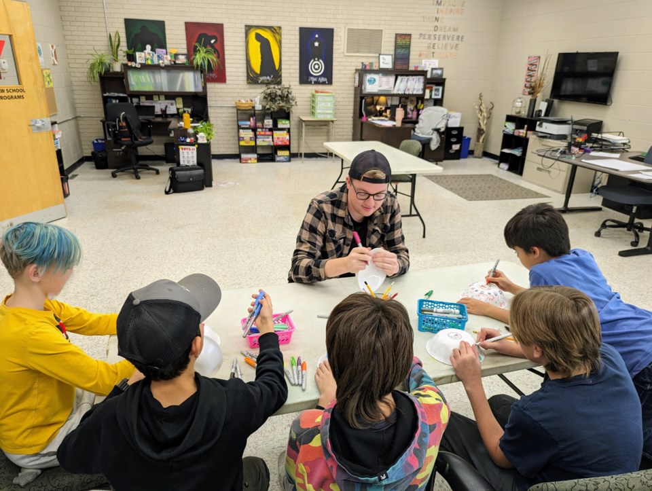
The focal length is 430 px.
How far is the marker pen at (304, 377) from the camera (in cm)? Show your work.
Opposite edges: (304, 360), (304, 391)
Real size across the line of sight ≈ 9.3 cm
Size in the image = 391 - 360 = 31 px
Depth = focal length * real size / size in the image = 430 * 9.3 / 31 = 129.0 cm
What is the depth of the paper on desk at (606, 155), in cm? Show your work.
Opposite edges: (589, 153), (619, 156)
Real size across the line of sight ≈ 36.4 cm
Size in the image = sqrt((619 - 589)^2 + (156 - 153)^2) = 30 px
Depth = focal length * real size / size in the image = 430 * 36.4 / 30 = 521.7 cm
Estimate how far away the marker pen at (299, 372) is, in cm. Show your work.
Opposite edges: (298, 356), (299, 385)
Real size across the line of sight ≈ 9.0 cm
Size in the image = sqrt((299 - 298)^2 + (385 - 356)^2) = 29 px
Depth = focal length * real size / size in the image = 430 * 9.0 / 29 = 133.4 cm
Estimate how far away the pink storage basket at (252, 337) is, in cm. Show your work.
Opposite edges: (245, 336), (295, 329)
Real size across the line of sight ≈ 16.7 cm
Size in the image = sqrt((295 - 245)^2 + (336 - 329)^2) = 50 px
Depth = focal length * real size / size in the image = 430 * 16.7 / 50 = 143.6 cm
